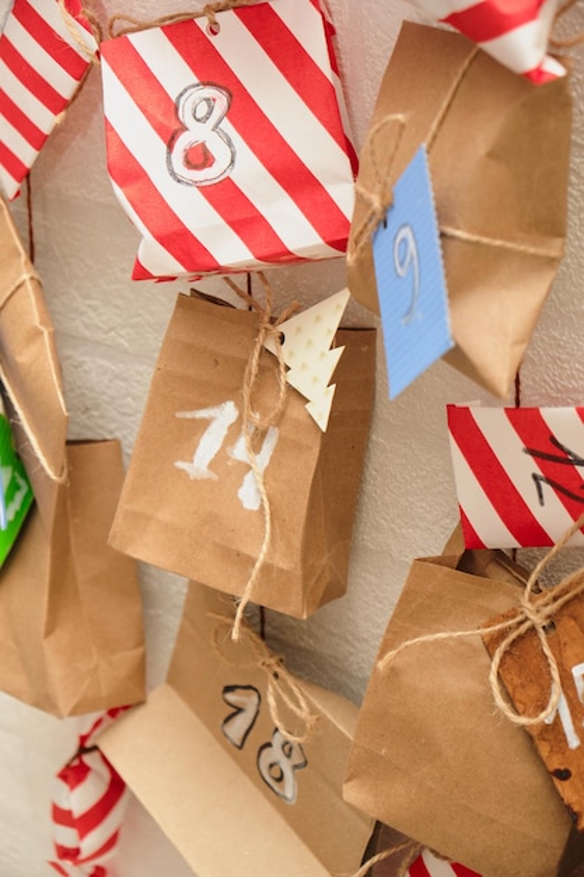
**Is distance camera to the white paper christmas tree cutout smaller than 30 centimetres?**
no

**Distance to the knotted twine @ (x=261, y=420) exceeds distance to the brown kraft paper bag @ (x=474, y=189) by how much? A rough figure will do. Say it as you would aloud.**
twelve centimetres

**What's the straight distance from the brown kraft paper bag @ (x=474, y=189) over to the blue paper tag @ (x=412, y=278)? A rough figure will do. Say it as you would aloud.**
four centimetres

